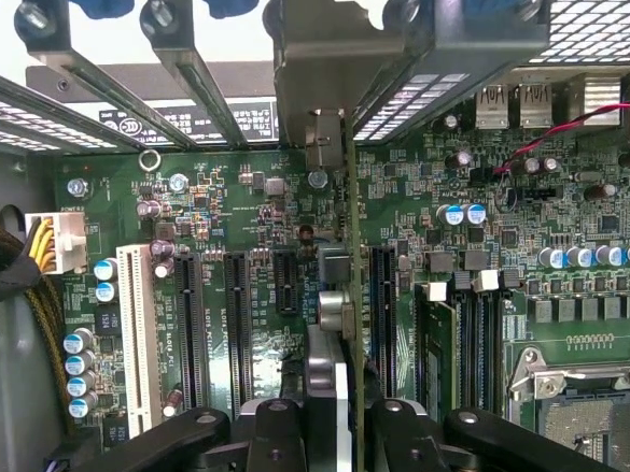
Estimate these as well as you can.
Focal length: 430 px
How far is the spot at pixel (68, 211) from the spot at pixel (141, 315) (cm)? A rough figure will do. Straight line: 5 cm.
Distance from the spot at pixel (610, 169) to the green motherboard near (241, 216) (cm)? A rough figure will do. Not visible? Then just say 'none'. Roughly 16 cm.
